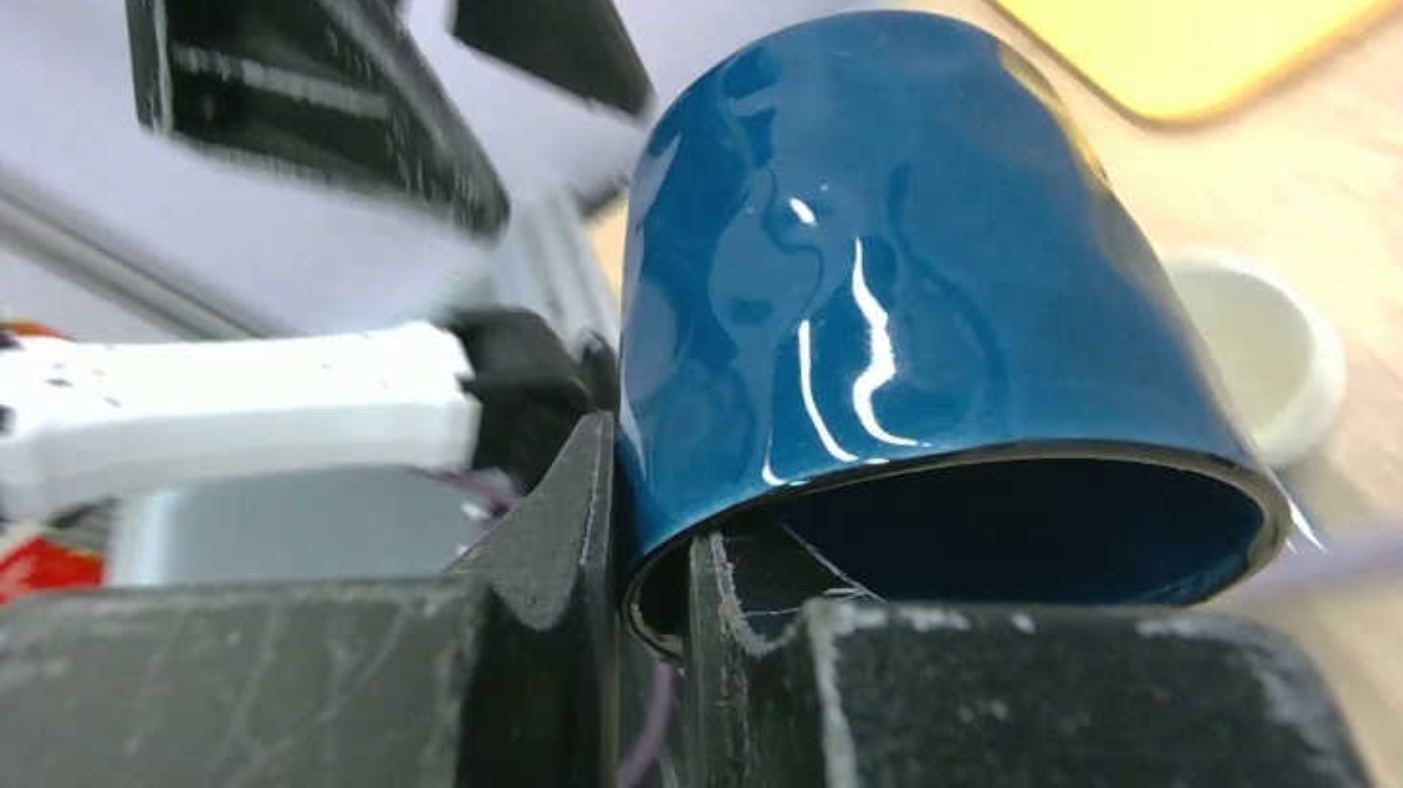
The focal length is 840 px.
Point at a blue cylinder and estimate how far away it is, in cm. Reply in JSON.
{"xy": [917, 370], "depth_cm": 8.9}
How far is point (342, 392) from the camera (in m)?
0.375
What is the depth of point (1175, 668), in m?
0.032
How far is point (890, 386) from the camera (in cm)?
8.8
